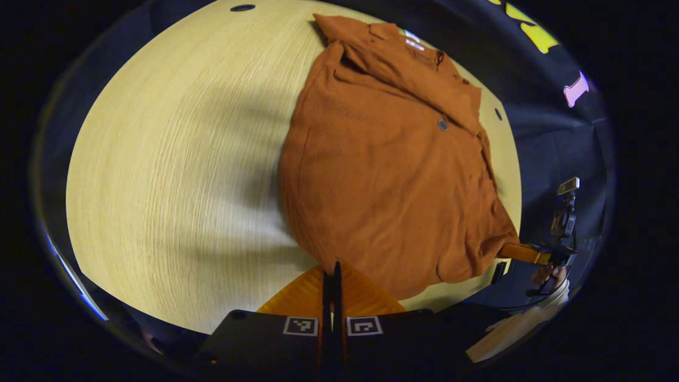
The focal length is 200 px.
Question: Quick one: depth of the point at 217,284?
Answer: It's about 16.0 centimetres away.

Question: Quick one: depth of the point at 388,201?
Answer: It's about 22.2 centimetres away.

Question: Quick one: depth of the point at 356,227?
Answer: It's about 20.4 centimetres away.

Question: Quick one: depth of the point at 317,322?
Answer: It's about 7.1 centimetres away.

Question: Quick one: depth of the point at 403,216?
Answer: It's about 22.9 centimetres away.

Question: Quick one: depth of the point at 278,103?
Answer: It's about 19.3 centimetres away.

